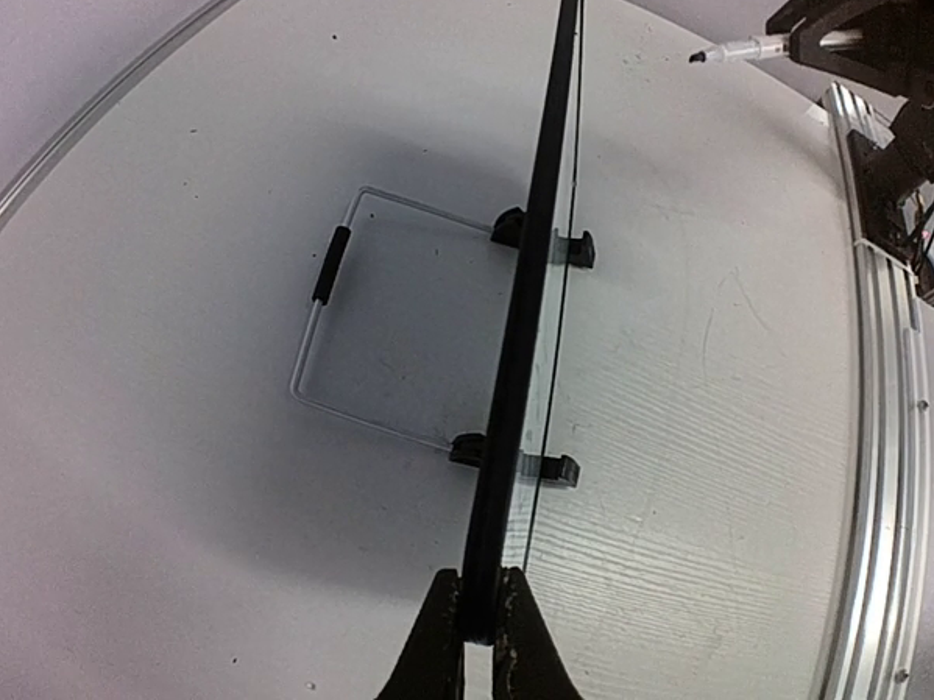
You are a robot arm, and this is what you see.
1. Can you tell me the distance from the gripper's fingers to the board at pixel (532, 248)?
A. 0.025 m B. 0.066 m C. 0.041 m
B
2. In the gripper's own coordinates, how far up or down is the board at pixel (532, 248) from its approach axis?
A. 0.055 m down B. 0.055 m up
B
